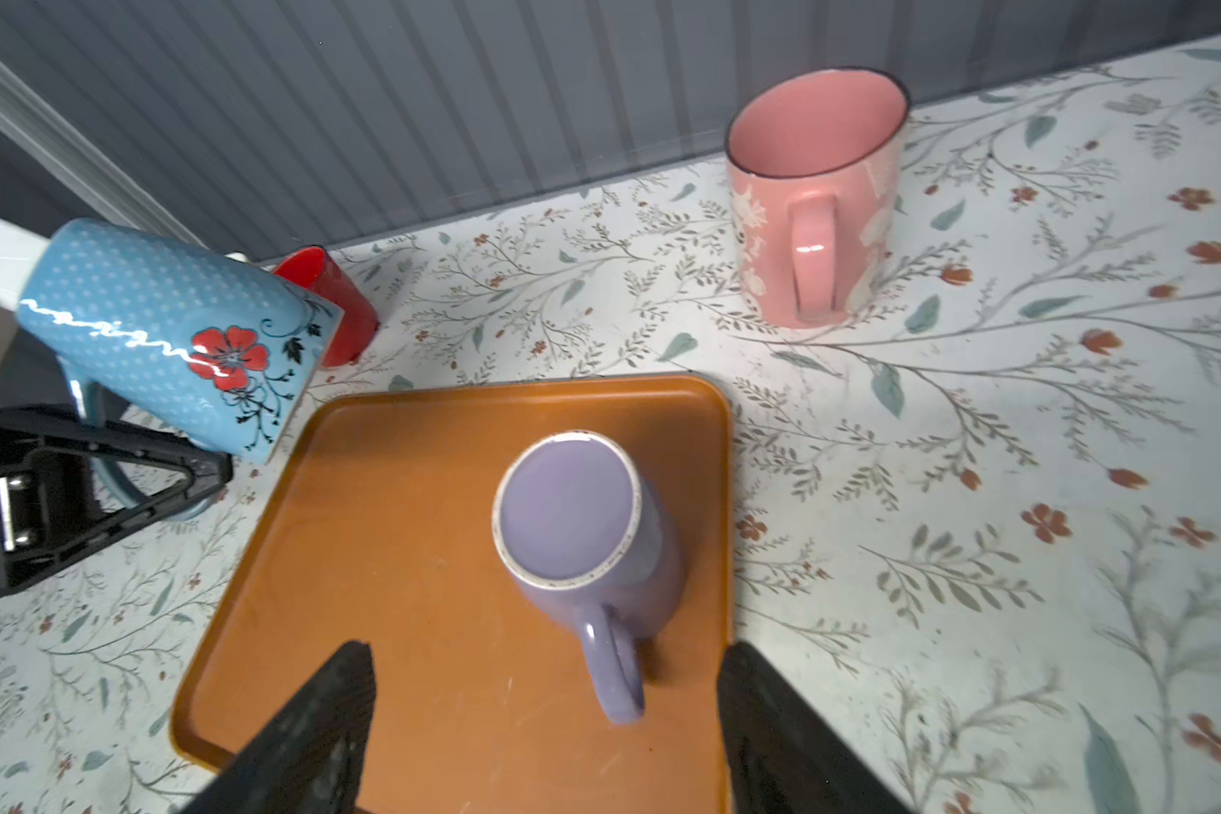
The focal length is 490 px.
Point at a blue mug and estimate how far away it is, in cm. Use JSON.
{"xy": [203, 338], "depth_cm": 19.6}
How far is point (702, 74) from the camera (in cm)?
43.6
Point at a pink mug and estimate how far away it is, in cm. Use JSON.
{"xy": [815, 133], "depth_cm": 29.4}
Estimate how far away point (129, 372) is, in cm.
19.5
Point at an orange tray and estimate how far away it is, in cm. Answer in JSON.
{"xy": [497, 751], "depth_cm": 26.2}
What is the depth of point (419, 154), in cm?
56.7
